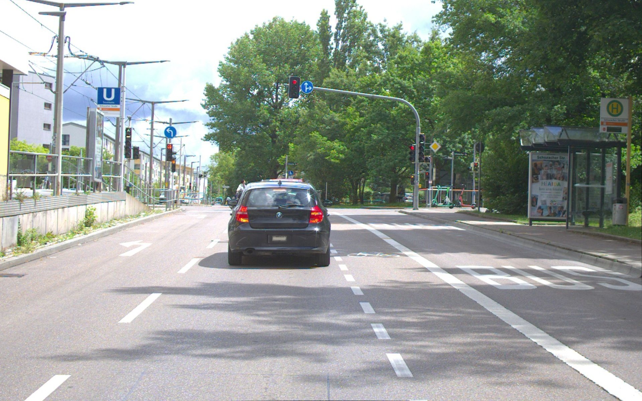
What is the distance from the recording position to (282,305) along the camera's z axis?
1344 cm

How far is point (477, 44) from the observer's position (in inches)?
1560

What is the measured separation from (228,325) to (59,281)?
5235 mm

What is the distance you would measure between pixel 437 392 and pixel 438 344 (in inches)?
90.5

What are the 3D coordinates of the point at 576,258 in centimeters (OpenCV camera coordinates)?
(496, 119, 2208)

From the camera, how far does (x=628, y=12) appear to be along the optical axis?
2903 centimetres

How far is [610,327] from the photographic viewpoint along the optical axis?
11.9 metres

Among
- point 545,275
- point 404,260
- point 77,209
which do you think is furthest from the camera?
point 77,209

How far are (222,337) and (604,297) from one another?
6247 millimetres

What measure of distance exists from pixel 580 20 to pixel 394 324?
62.5 feet

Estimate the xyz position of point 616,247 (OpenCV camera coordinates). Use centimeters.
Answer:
(601, 103, 2311)

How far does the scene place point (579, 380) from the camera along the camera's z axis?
872 cm

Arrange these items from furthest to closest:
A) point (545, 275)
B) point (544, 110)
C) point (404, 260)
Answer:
point (544, 110)
point (404, 260)
point (545, 275)

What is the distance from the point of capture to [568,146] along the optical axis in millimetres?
33070

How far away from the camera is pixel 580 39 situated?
28752 mm

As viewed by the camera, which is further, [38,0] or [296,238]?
[38,0]

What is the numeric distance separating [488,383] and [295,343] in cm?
236

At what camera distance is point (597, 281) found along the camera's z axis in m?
17.2

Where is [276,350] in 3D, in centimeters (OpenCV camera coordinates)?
(-37, 136, 1013)

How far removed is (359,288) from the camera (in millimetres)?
15699

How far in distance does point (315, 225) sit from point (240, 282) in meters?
2.53

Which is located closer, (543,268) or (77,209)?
(543,268)

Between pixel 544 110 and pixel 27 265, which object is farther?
pixel 544 110
